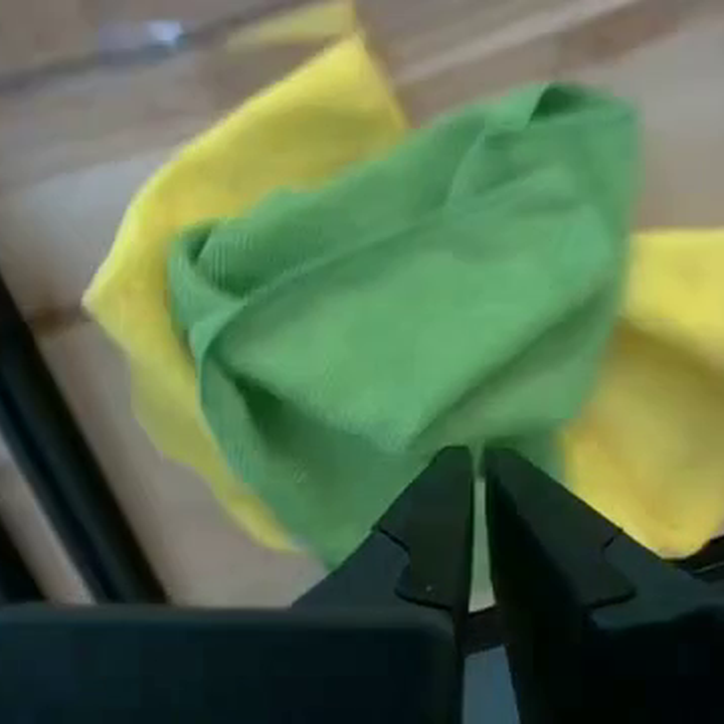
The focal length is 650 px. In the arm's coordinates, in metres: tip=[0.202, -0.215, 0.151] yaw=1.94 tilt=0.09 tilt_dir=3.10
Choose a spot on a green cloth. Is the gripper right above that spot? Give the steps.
Green cloth: at (395, 304)
Going straight down, the gripper lands at: (447, 348)
Offset right in the picture ≈ -0.016 m
Offset up in the picture ≈ 0.012 m
Picture right, in the arm's axes = (cos(yaw), sin(yaw)) = (cos(1.94), sin(1.94)) = (-0.361, 0.933)
Picture up, in the arm's axes = (-sin(yaw), cos(yaw)) = (-0.933, -0.361)
Move = offset right × picture right + offset up × picture up = -0.016 × (-0.361, 0.933) + 0.012 × (-0.933, -0.361) = (-0.005, -0.019) m
Goal = tip + move = (0.202, -0.215) + (-0.005, -0.019) = (0.197, -0.234) m
Distance to move = √((-0.005)² + (-0.019)²) = 0.01965 m
Lined up (within 0.02 m)? 0.01965 < 0.02, so yes
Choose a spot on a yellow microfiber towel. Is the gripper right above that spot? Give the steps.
Yellow microfiber towel: at (708, 413)
Going straight down, the gripper lands at: (447, 348)
Offset right in the picture ≈ 0.106 m
Offset up in the picture ≈ -0.038 m
Picture right, in the arm's axes = (cos(yaw), sin(yaw)) = (cos(1.94), sin(1.94)) = (-0.361, 0.933)
Picture up, in the arm's axes = (-sin(yaw), cos(yaw)) = (-0.933, -0.361)
Move = offset right × picture right + offset up × picture up = 0.106 × (-0.361, 0.933) + (-0.038) × (-0.933, -0.361) = (-0.003, 0.113) m
Goal = tip + move = (0.202, -0.215) + (-0.003, 0.113) = (0.199, -0.102) m
Distance to move = √((-0.003)² + 0.113²) = 0.113 m
Lined up (within 0.02 m)? 0.113 ≥ 0.02, so no
